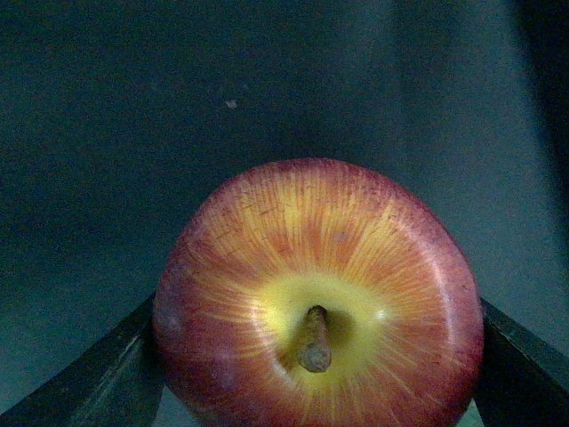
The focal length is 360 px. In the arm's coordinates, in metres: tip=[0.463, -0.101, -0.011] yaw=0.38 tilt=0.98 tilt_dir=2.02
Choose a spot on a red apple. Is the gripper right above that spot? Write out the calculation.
Red apple: pixel (316, 302)
Going straight down, the gripper lands at: (312, 297)
Error right in the image ≈ 0.001 m
Error up in the image ≈ -0.007 m
Image right, in the arm's axes = (cos(yaw), sin(yaw)) = (cos(0.38), sin(0.38)) = (0.929, 0.371)
Image up, in the arm's axes = (-sin(yaw), cos(yaw)) = (-0.371, 0.929)
Move = error right · image right + error up · image up = 0.001 · (0.929, 0.371) + (-0.007) · (-0.371, 0.929) = (0.004, -0.006) m
Goal = tip + move = (0.463, -0.101) + (0.004, -0.006) = (0.467, -0.107) m
Distance to move = √(0.004² + (-0.006)²) = 0.007 m
Lined up (within 0.02 m)? 0.007 < 0.02, so yes
